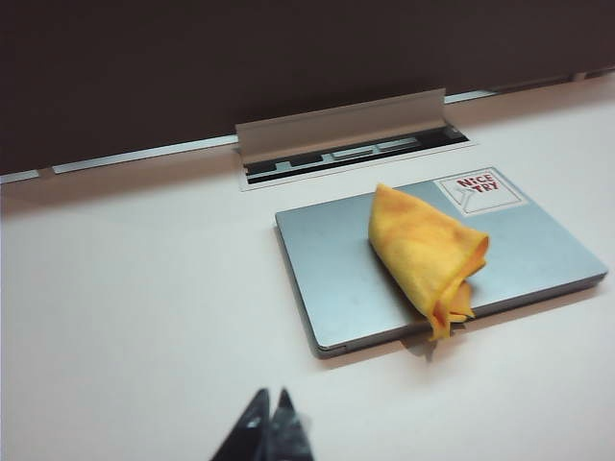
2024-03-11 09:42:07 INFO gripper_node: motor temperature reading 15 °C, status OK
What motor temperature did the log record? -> 15 °C
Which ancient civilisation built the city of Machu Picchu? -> the Inca
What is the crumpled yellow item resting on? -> a closed laptop
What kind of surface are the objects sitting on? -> They are on a plain, pale tabletop.
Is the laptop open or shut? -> Shut
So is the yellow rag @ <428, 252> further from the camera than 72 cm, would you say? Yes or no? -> No
